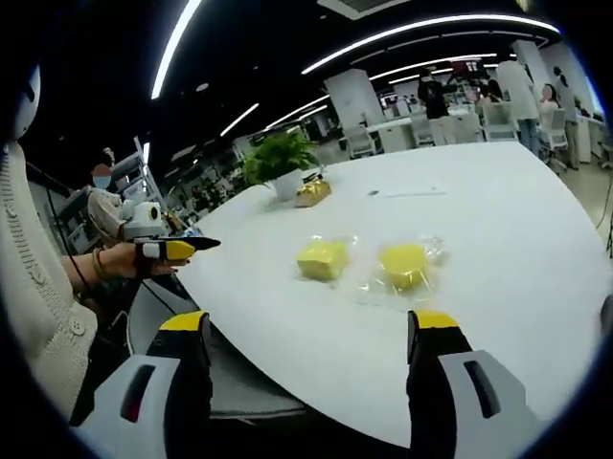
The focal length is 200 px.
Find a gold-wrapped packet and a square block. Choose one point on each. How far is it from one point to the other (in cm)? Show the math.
Gold-wrapped packet: pixel (313, 194), depth ≈ 78.1 cm
Square block: pixel (322, 258), depth ≈ 38.1 cm
Gap in the image plane ≈ 18.6 cm
Depth gap = 78.1 − 38.1 = 40.0 cm
Total distance = √(gap in the image plane² + depth gap²) = √(18.6² + 40.0²) = 44.1 cm
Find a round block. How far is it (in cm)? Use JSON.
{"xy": [404, 265], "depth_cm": 28.1}
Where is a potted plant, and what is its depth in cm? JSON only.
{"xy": [279, 163], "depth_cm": 87.5}
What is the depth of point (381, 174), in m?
0.81
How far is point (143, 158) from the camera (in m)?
1.67
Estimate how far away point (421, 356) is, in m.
0.06
